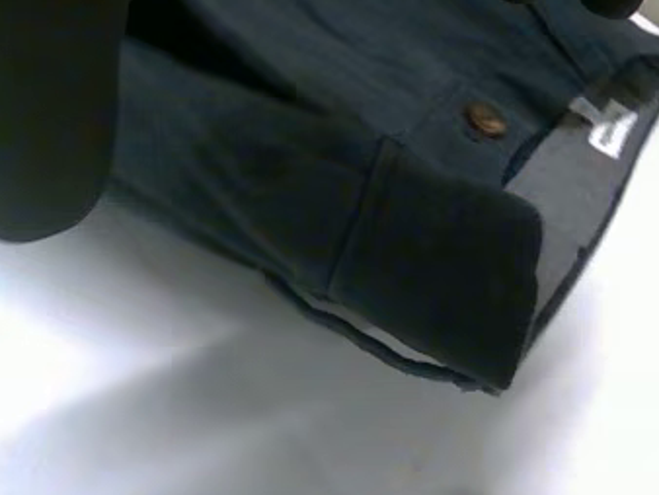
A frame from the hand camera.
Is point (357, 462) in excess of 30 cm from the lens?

No.

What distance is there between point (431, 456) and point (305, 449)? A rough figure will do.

Estimated: 3 cm.

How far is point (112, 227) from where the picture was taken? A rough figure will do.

That's 22 cm.

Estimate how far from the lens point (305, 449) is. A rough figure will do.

Around 20 cm.

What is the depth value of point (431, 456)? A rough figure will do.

Estimated at 20 cm.

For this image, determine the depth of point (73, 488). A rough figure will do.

I'd say 18 cm.

